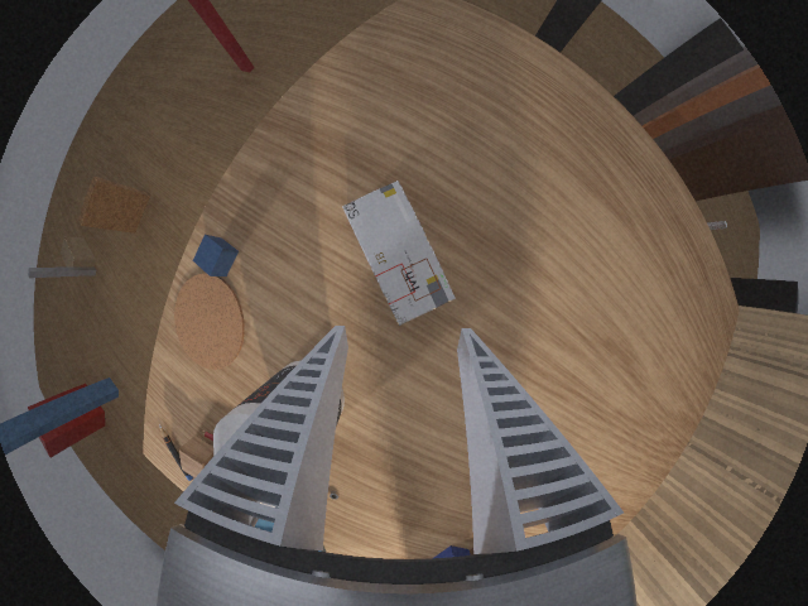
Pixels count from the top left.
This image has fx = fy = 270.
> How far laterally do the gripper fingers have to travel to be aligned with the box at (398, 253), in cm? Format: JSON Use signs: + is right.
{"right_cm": -0.5}
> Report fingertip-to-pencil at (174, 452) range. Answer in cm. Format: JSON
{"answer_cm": 37.6}
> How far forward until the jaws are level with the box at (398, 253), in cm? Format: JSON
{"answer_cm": 9.1}
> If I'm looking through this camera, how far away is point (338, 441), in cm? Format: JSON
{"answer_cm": 23.2}
